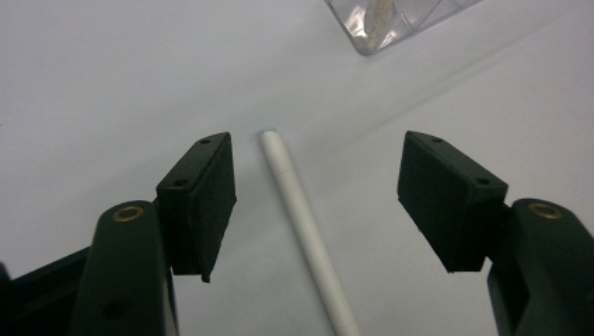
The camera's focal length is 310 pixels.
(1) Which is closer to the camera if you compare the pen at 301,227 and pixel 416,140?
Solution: Pixel 416,140.
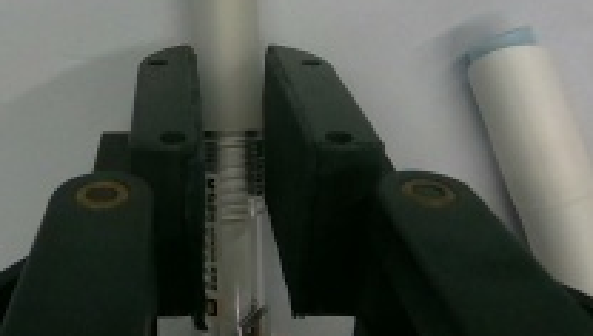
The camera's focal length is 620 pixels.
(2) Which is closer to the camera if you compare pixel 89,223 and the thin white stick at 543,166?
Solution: Pixel 89,223.
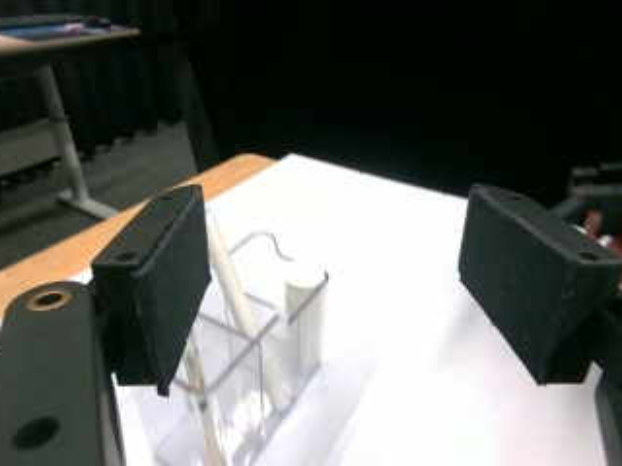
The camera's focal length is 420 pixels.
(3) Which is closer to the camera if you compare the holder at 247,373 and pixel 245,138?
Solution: The holder at 247,373.
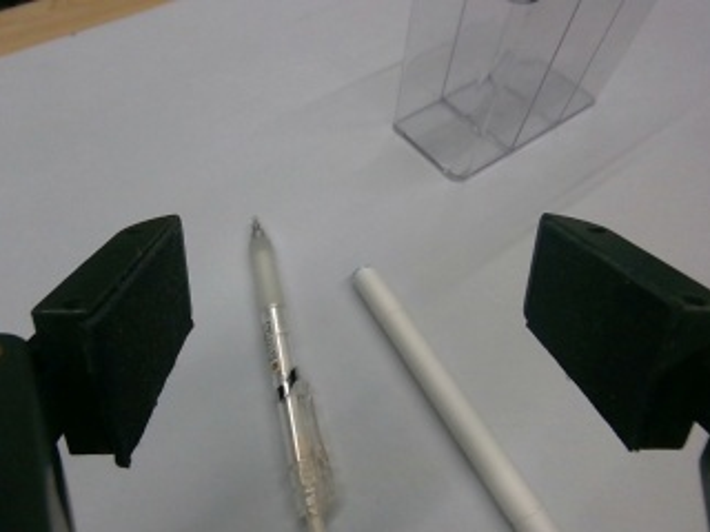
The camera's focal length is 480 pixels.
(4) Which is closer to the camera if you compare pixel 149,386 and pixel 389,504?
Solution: Pixel 149,386.
